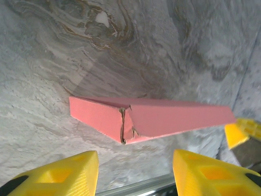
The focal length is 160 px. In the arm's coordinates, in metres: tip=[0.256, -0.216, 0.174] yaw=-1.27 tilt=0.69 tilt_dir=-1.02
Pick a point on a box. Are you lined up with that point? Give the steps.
Box: pixel (171, 118)
Spot straight below the gripper: (60, 98)
Gap right in the image ≈ 0.070 m
Gap up in the image ≈ -0.005 m
Image right, in the arm's axes = (cos(yaw), sin(yaw)) = (cos(-1.27), sin(-1.27)) = (0.296, -0.955)
Image up, in the arm's axes = (-sin(yaw), cos(yaw)) = (0.955, 0.296)
Move = gap right × image right + gap up × image up = 0.070 × (0.296, -0.955) + (-0.005) × (0.955, 0.296) = (0.016, -0.068) m
Target = tip + move = (0.256, -0.216) + (0.016, -0.068) = (0.272, -0.284) m
Distance to move = √(0.016² + (-0.068)²) = 0.070 m
Lined up (within 0.02 m)? 0.070 ≥ 0.02, so no
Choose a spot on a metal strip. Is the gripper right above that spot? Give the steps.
Metal strip: pixel (134, 189)
Spot straight below the gripper: (60, 98)
Gap right in the image ≈ 0.134 m
Gap up in the image ≈ -0.248 m
Image right, in the arm's axes = (cos(yaw), sin(yaw)) = (cos(-1.27), sin(-1.27)) = (0.296, -0.955)
Image up, in the arm's axes = (-sin(yaw), cos(yaw)) = (0.955, 0.296)
Move = gap right × image right + gap up × image up = 0.134 × (0.296, -0.955) + (-0.248) × (0.955, 0.296) = (-0.197, -0.201) m
Target = tip + move = (0.256, -0.216) + (-0.197, -0.201) = (0.059, -0.417) m
Distance to move = √((-0.197)² + (-0.201)²) = 0.281 m
Lined up (within 0.02 m)? 0.281 ≥ 0.02, so no
